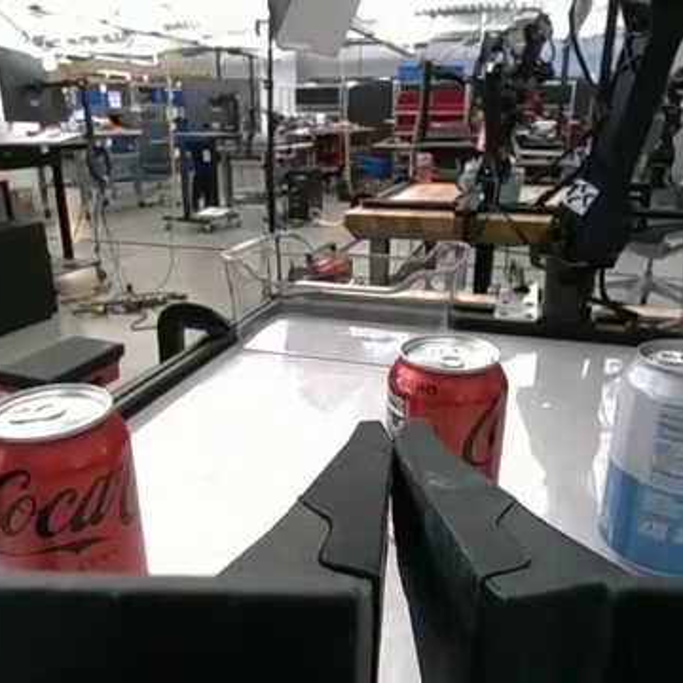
[request] Gripper needs to face the red can at column 54, row 465. What's the shift across and up/down?
A: 13 centimeters to the right, then 8 centimeters up
B: 13 centimeters to the right, then 8 centimeters down
C: 13 centimeters to the left, then 8 centimeters down
D: 13 centimeters to the left, then 8 centimeters up
[reply] C
[request] Is the red can at column 54, row 465 still farther away than 20 centimeters along the line the tool tip is pointing?
A: No
B: Yes
[reply] A
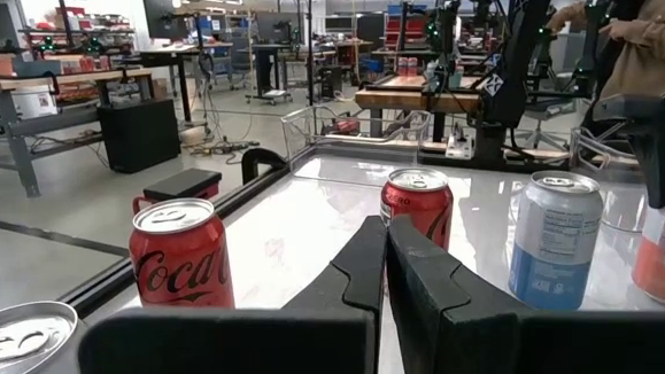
[request] Gripper needs to face the silver can at column 33, row 332. What's the shift across and up/down?
A: 15 centimeters to the left, then 7 centimeters down
B: 15 centimeters to the right, then 7 centimeters up
C: 15 centimeters to the right, then 7 centimeters down
D: 15 centimeters to the left, then 7 centimeters up
[reply] A
[request] Is the silver can at column 33, row 332 still farther away than 2 centimeters along the line the tool tip is pointing?
A: Yes
B: No
[reply] A
